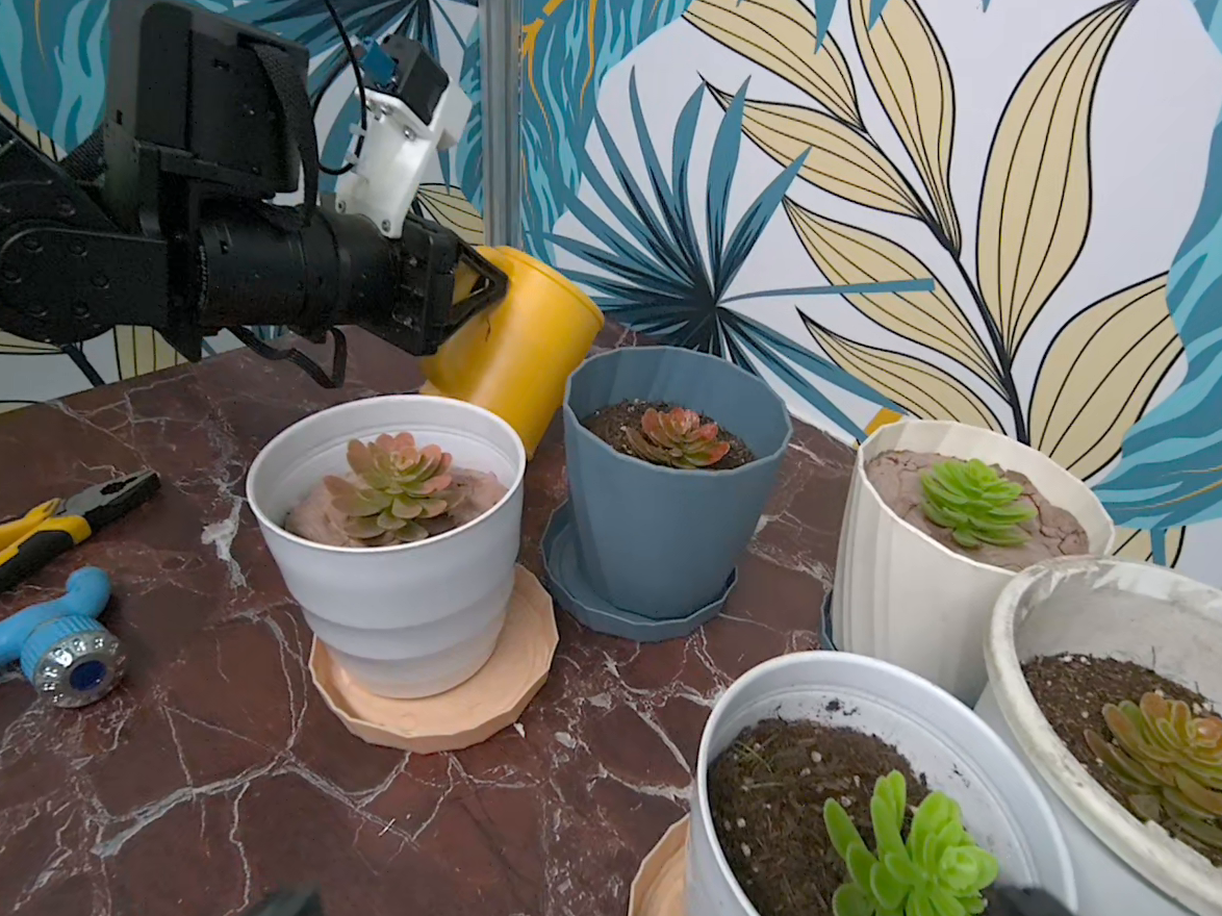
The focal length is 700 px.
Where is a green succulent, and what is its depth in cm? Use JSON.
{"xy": [917, 887], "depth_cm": 24.3}
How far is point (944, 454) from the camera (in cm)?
48.1
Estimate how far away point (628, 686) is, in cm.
45.1
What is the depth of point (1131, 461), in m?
0.547
